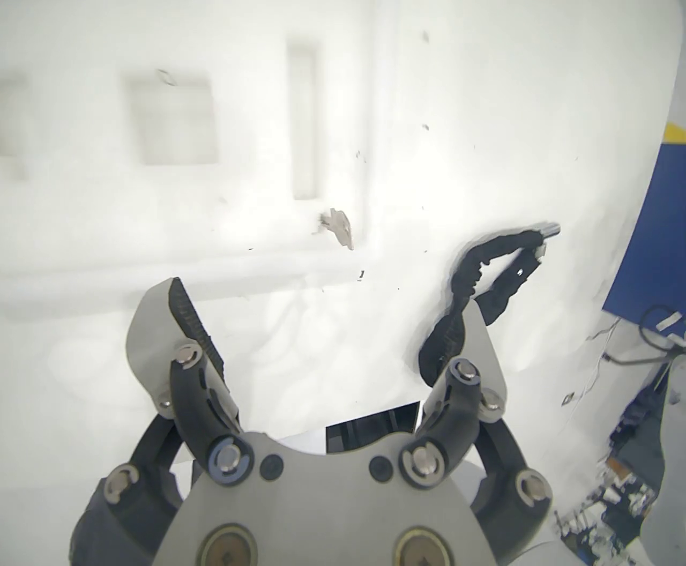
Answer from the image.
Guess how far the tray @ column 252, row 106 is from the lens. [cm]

15.6 cm

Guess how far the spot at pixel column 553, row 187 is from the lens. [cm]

30.2 cm

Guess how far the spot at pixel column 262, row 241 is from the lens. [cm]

18.9 cm

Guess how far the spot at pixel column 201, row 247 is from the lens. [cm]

17.5 cm

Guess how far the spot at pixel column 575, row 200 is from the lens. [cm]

32.2 cm

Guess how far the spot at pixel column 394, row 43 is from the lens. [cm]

19.3 cm

